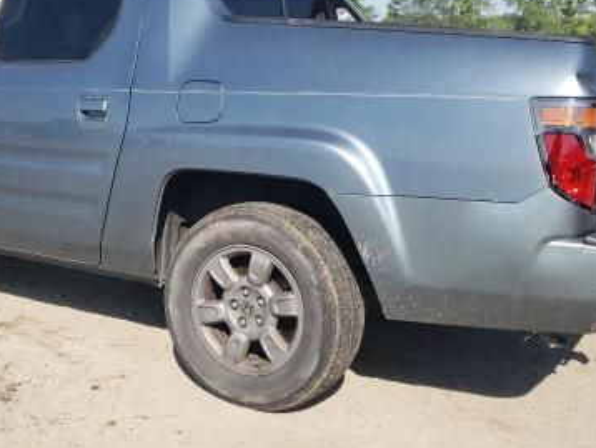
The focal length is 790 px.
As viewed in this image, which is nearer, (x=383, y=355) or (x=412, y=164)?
(x=412, y=164)

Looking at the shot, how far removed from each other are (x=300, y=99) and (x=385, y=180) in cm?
45

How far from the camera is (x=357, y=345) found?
3249 millimetres

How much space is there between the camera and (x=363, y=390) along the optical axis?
3718 mm

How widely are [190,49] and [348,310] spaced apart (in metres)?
1.26

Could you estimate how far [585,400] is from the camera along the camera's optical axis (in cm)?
379

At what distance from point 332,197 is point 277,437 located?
98 cm

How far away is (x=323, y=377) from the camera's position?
3171 mm

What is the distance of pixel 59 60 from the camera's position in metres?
3.64

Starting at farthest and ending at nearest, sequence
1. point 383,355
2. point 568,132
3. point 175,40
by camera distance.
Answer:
point 383,355, point 175,40, point 568,132

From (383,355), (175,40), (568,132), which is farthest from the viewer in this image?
(383,355)

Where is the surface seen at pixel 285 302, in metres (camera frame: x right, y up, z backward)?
(-0.05, -0.32, -3.23)

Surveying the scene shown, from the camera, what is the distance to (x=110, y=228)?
3.50 m

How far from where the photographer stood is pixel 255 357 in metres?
3.41

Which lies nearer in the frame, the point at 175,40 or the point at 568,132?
the point at 568,132

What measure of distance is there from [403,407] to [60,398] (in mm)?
1496

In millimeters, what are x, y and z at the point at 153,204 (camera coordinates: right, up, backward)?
(-621, 86, -3383)

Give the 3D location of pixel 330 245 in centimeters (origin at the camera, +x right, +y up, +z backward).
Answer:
(12, -9, -318)

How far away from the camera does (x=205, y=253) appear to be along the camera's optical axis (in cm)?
335

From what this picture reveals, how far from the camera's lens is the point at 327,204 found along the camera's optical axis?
3355 millimetres

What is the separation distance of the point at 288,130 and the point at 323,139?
14 cm

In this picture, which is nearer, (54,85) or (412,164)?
(412,164)

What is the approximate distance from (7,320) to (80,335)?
48cm
